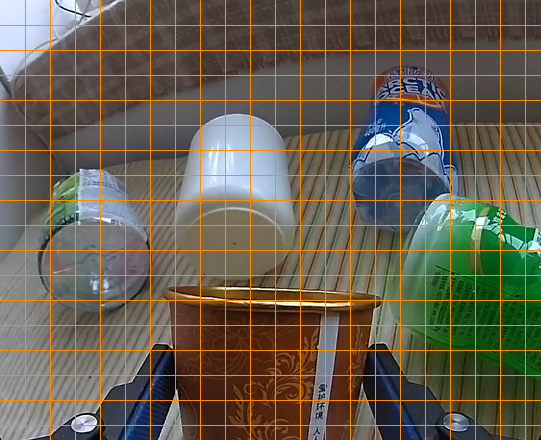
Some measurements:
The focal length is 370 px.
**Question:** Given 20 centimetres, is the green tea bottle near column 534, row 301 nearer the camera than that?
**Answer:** Yep

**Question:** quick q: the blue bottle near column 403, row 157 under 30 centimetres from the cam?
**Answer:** Yep

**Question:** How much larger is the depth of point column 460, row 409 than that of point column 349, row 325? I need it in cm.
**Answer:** 3.8 centimetres

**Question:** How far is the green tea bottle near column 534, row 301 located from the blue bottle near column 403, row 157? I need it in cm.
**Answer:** 9.5 centimetres

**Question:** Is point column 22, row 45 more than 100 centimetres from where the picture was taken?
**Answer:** Nope

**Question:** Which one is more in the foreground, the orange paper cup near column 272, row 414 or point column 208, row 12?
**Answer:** The orange paper cup near column 272, row 414

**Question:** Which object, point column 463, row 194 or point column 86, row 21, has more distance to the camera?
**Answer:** Point column 86, row 21

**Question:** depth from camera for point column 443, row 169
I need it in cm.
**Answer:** 17.0 centimetres

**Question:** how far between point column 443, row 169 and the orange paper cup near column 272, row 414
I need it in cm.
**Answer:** 14.5 centimetres

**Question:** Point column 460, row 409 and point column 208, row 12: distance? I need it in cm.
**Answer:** 36.2 centimetres

